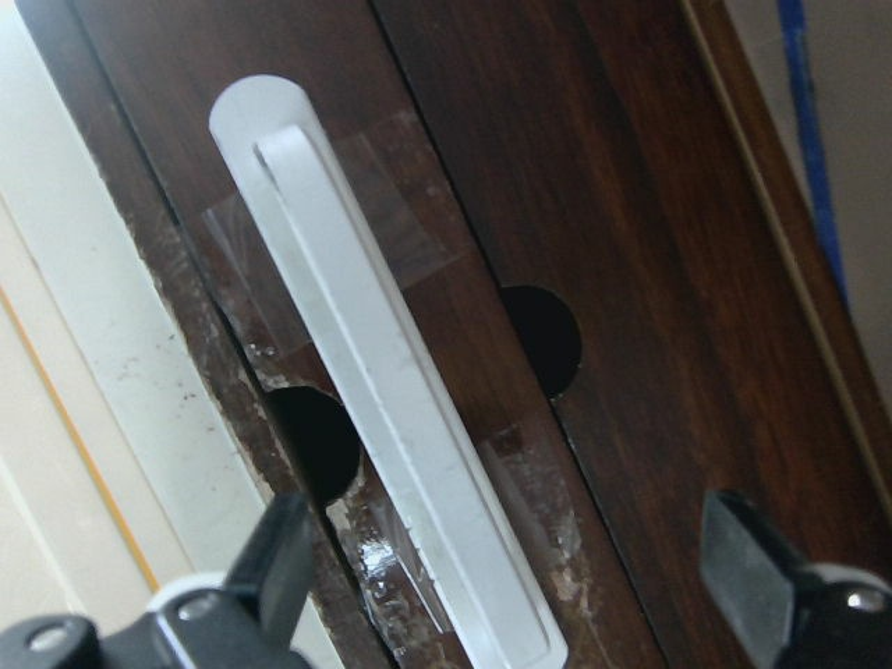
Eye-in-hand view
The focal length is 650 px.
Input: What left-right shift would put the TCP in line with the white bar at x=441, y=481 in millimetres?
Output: left: 16
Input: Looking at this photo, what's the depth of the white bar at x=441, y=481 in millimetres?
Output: 169
